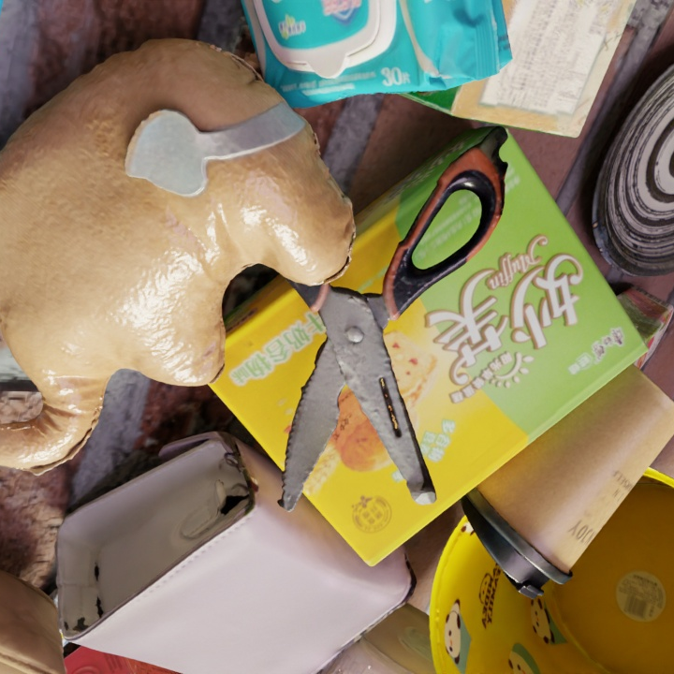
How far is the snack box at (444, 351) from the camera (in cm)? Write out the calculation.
Edge pixels: (269, 456), (569, 223)
True size ~ 21.8 cm
Size in the image = sqrt((569 - 269)**2 + (456 - 223)**2) = 380 px
Focal length ~ 860 px
Depth = focal length * true size / size in the image = 860 * 21.8 / 380 = 49.3 cm
